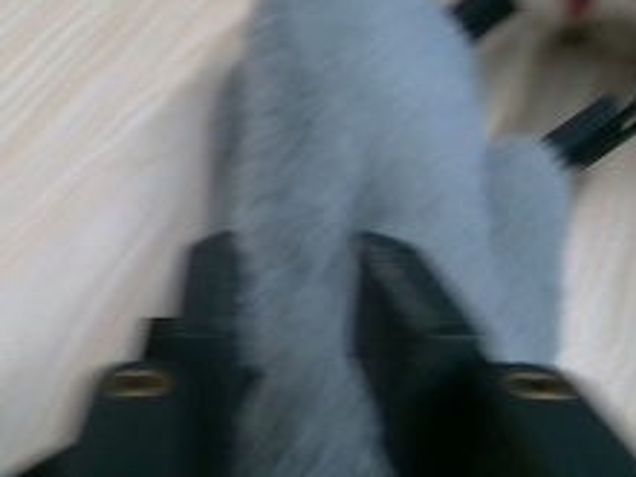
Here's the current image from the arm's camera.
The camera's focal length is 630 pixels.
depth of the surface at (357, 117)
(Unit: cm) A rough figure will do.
18
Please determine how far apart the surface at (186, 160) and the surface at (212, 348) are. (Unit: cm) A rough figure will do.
16
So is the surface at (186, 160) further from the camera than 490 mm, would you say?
No.
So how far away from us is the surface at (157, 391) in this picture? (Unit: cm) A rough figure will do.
7
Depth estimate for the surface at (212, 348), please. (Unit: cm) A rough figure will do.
8
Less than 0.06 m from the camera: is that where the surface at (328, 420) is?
No.
